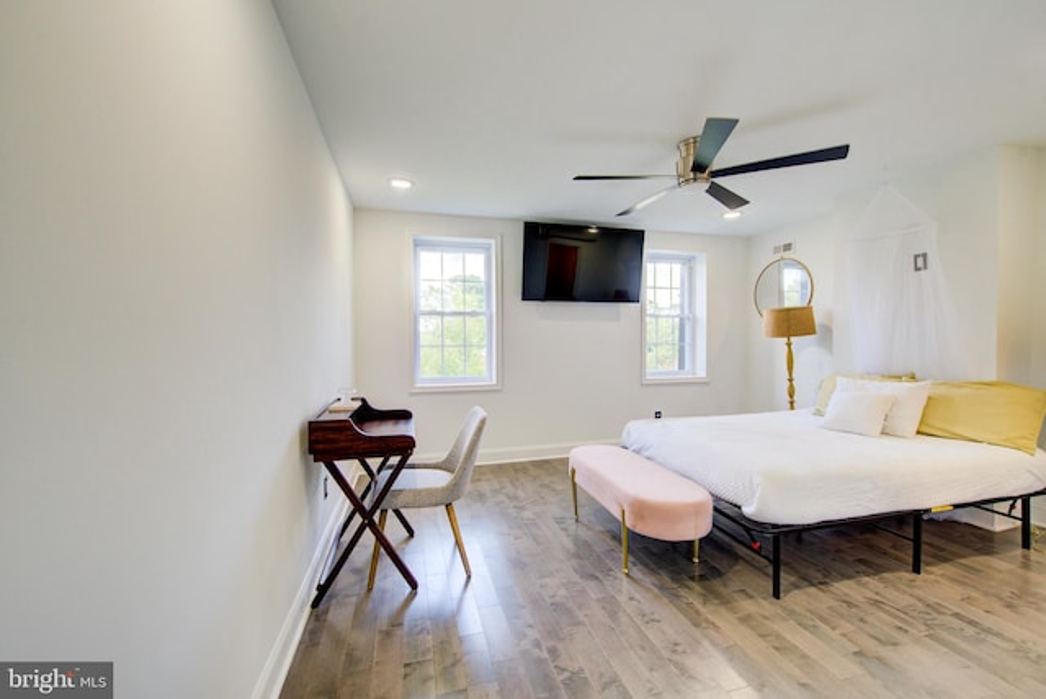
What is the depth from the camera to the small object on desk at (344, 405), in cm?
250.8
